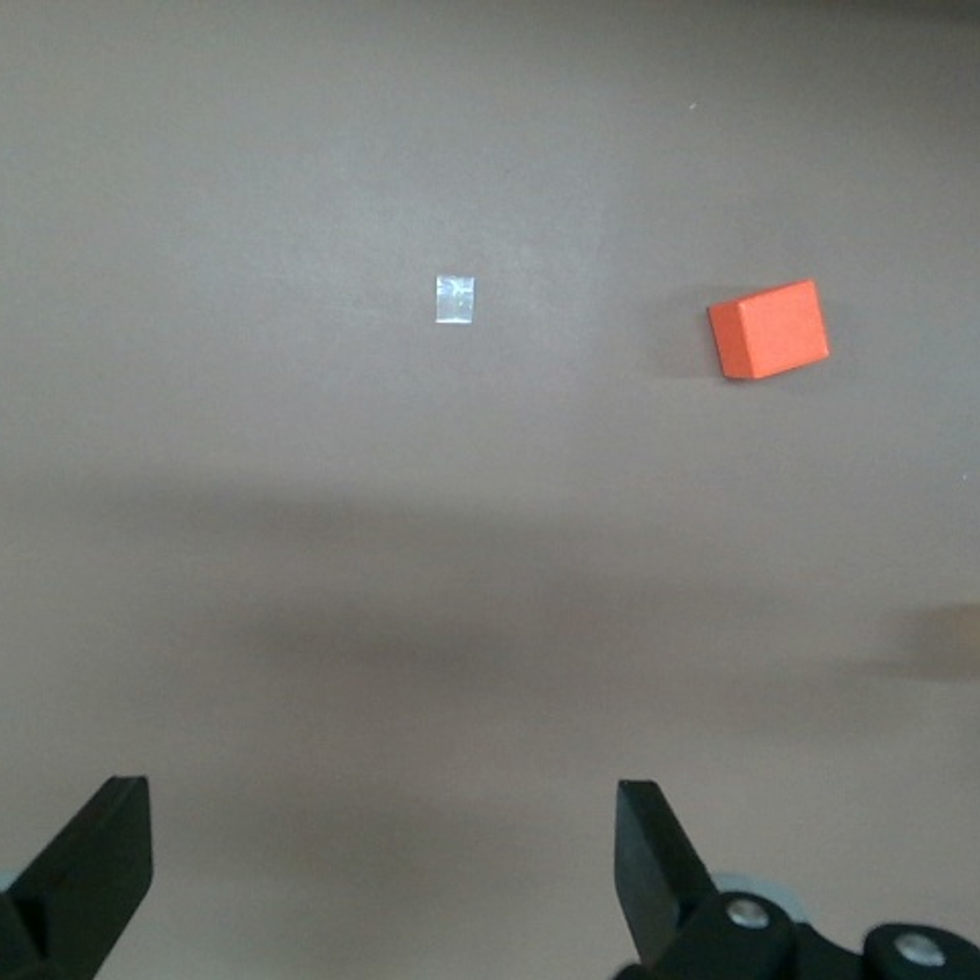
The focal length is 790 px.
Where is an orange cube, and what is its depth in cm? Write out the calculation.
Pixel: (770, 329)
Edges: (759, 293), (780, 371)
Size in the image = √((780 - 759)² + (371 - 293)²) = 81 px
Physical size ≈ 5.0 cm
Distance from the camera = focal length × physical size / size in the image = 790 × 5.0 / 81 = 48.8 cm
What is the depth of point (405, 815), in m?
0.575
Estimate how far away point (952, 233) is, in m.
0.523
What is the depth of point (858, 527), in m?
0.555
